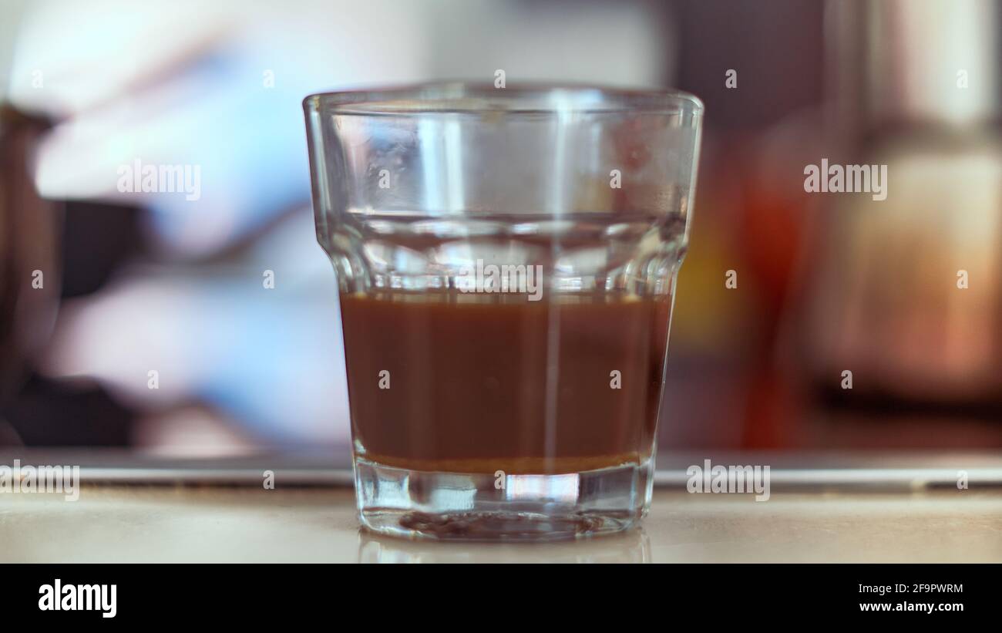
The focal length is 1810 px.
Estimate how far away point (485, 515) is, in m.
0.343
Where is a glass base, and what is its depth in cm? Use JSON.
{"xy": [501, 503], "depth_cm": 34.3}
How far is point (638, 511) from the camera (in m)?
0.358
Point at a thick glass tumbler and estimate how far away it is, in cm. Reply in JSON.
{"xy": [504, 297], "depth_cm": 34.6}
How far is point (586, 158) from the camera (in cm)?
34.4
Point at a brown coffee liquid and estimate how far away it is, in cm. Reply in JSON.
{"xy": [503, 379], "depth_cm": 34.5}
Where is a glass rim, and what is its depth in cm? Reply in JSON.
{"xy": [501, 99], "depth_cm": 34.1}
